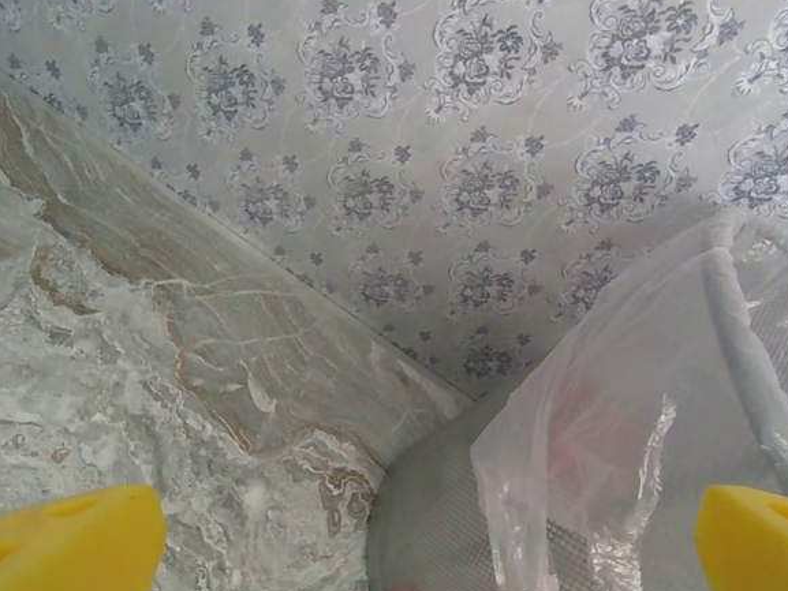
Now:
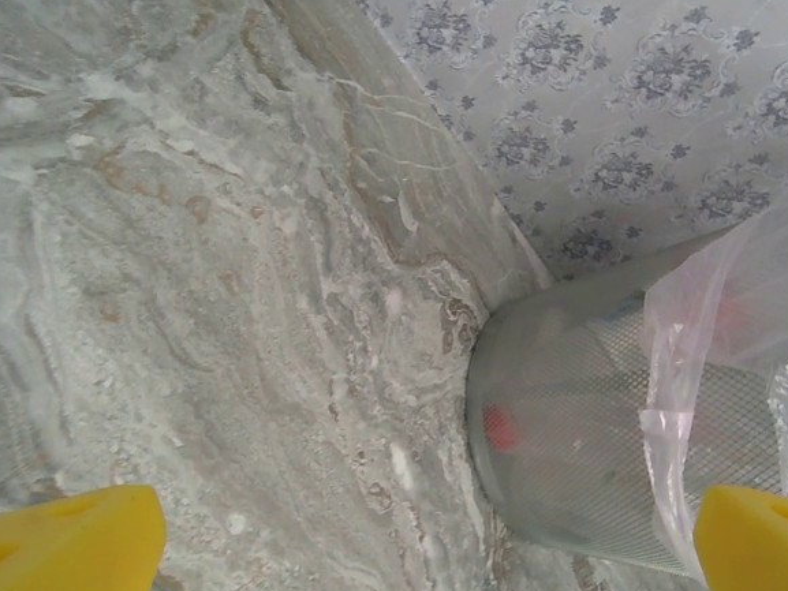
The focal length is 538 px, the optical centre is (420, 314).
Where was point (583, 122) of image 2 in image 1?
[427, 250]
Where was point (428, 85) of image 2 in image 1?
[275, 252]
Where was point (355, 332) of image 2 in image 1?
[206, 551]
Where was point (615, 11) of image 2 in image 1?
[406, 149]
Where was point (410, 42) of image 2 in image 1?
[243, 219]
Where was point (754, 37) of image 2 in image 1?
[541, 141]
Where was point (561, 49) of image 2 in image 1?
[376, 193]
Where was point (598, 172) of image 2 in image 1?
[463, 292]
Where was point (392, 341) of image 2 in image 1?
[258, 545]
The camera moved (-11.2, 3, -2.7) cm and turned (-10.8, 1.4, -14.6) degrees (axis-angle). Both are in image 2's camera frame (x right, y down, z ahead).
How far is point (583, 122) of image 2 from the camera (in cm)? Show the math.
In image 1: (427, 250)
Lens distortion: small
With the camera's turn undone = (427, 250) rotated by (10.8, -1.4, 14.6) degrees = (444, 147)
Disparity in x = 444 - 583 = -139 px
Pixels from centre = 444 - 420 = 24 px
Depth = (focal length · move right - pixels from centre · move ahead) / disparity = (538 · (-11.2) - 24 · (-2.7)) / (-139) = (-6025.6 - (-64.8)) / (-139) = -5960.8 / (-139) = 42.9 cm
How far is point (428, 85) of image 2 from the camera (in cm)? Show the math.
In image 1: (275, 252)
Lens distortion: small
With the camera's turn undone = (275, 252) rotated by (10.8, -1.4, 14.6) degrees = (288, 107)
Disparity in x = 288 - 428 = -140 px
Pixels from centre = 288 - 420 = -132 px
Depth = (focal length · move right - pixels from centre · move ahead) / disparity = (538 · (-11.2) - (-132) · (-2.7)) / (-140) = (-6025.6 - 356.4) / (-140) = -6382 / (-140) = 45.6 cm
